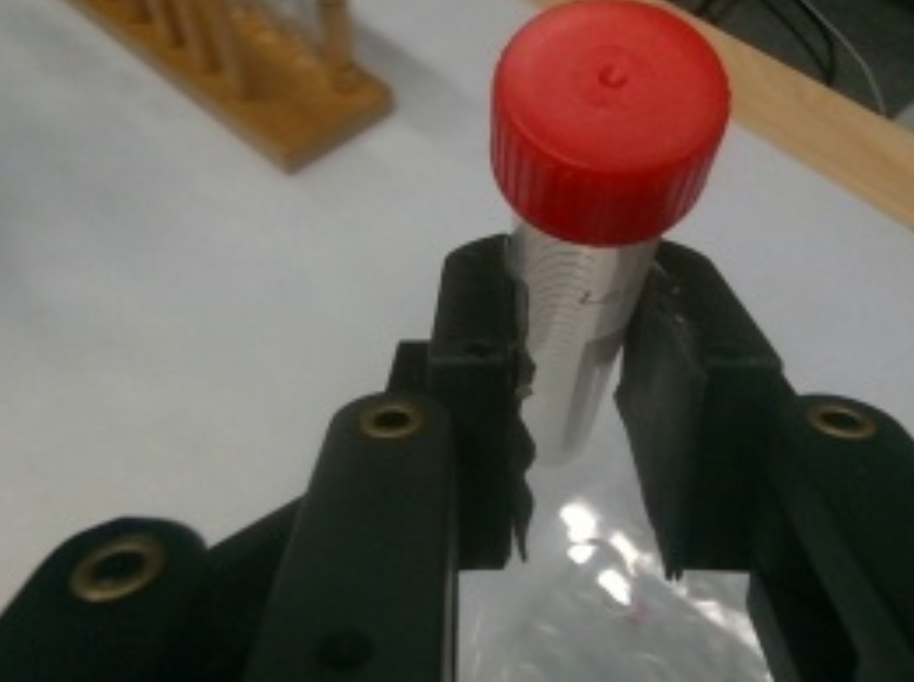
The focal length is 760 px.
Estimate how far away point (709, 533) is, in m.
0.080
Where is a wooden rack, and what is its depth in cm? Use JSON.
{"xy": [271, 75], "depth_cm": 37.4}
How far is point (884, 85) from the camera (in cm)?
146.5
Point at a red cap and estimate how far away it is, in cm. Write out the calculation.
Pixel: (607, 82)
Opposite edges: (609, 1), (609, 243)
Size in pixels = 243 - 1 = 242 px
Physical size ≈ 2.0 cm
Depth = focal length * physical size / size in pixels = 760 * 2.0 / 242 = 6.3 cm
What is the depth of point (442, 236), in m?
0.332
